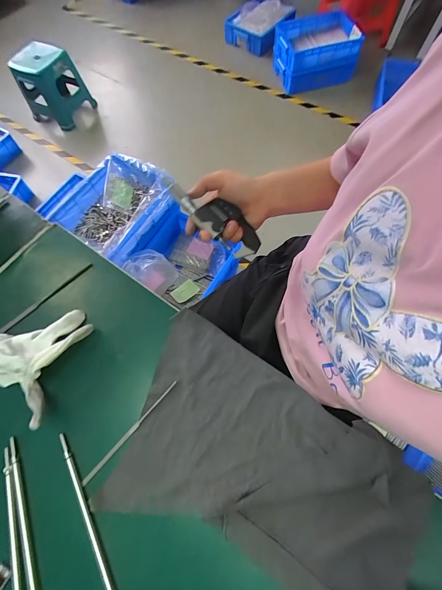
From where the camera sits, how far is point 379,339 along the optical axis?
21.7cm

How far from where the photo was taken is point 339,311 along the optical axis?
9.87 inches

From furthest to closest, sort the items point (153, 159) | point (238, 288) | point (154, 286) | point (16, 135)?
point (153, 159), point (16, 135), point (154, 286), point (238, 288)

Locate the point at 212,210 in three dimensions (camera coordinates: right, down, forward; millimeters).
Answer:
(-11, -112, 370)

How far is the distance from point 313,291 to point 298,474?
0.619 ft

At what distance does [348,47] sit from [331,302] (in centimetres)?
161.4

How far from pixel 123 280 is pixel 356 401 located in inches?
12.13

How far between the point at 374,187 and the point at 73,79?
145.1 centimetres

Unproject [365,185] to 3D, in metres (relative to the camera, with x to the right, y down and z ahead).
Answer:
(0.115, -0.087, 0.220)

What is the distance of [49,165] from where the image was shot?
4.554ft

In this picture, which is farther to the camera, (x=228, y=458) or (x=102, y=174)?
(x=102, y=174)

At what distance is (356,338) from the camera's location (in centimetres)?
24.3

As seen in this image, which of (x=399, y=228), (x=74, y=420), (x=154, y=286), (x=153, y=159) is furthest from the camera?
(x=153, y=159)

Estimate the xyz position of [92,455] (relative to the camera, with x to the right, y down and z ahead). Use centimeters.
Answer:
(-14.4, 17.9, 31.1)

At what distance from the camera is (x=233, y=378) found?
1.072 feet

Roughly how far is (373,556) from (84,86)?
1691 mm

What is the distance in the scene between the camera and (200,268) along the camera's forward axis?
104.3 cm

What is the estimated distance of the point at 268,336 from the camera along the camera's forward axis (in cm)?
46.7

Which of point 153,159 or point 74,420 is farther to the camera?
point 153,159

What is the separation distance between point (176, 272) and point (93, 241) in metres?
0.30

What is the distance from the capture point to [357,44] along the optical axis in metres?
1.30

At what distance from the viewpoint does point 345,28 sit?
4.200 ft

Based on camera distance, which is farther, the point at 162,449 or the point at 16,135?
the point at 16,135
